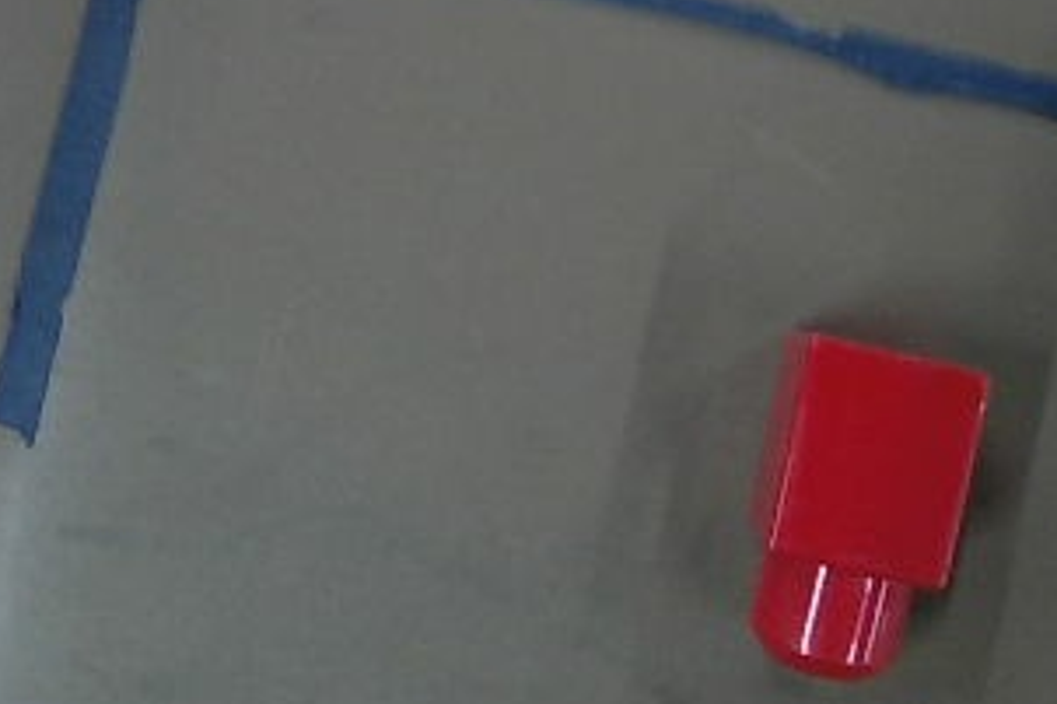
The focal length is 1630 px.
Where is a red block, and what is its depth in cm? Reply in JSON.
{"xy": [880, 429], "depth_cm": 25.4}
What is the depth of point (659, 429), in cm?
27.1
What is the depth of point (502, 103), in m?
0.270
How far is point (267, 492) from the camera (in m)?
0.272
